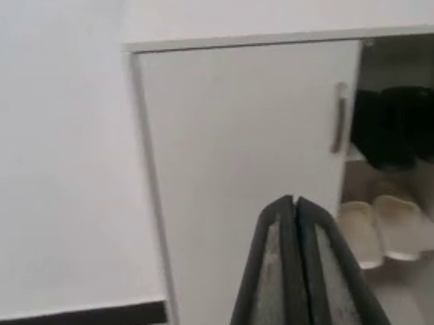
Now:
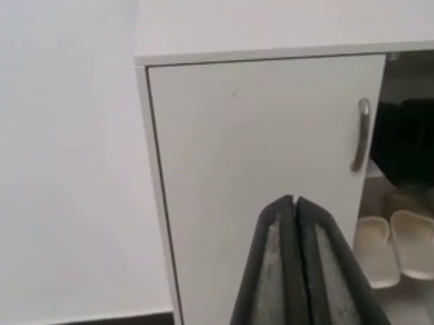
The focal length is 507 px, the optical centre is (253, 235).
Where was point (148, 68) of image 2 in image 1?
[136, 54]
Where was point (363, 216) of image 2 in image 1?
[347, 200]
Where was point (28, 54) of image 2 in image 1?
[21, 47]
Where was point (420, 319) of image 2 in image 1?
[406, 302]
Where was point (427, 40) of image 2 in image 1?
[399, 27]
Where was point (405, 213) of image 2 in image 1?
[388, 198]
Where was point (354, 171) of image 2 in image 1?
[333, 153]
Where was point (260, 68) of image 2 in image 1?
[243, 54]
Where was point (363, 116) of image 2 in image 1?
[341, 100]
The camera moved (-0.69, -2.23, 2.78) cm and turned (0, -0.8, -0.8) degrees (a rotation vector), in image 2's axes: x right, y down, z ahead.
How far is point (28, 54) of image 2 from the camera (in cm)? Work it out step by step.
Same point in image 1: (21, 47)
Lens distortion: small
With the camera's turn undone = (21, 47) rotated by (0, 0.8, 0.8) degrees = (32, 45)
Shift in y = 45 − 54 = -9 px, too small to triangulate
Depth by eye ≈ 65.8 cm
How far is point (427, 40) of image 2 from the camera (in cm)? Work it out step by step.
Same point in image 1: (399, 27)
Lens distortion: small
With the camera's turn undone = (399, 27) rotated by (0, 0.8, 0.8) degrees = (410, 28)
Shift in x = 410 − 427 = -17 px
Pixels from centre = 410 − 253 = 157 px
Depth = (focal length × move right − pixels from centre × move ahead) ÷ shift = (507 × (-0.69) − 157 × 2.78) ÷ (-17) = (-349.83 − 436.46) ÷ (-17) = -786.29 ÷ (-17) = 46.3 cm
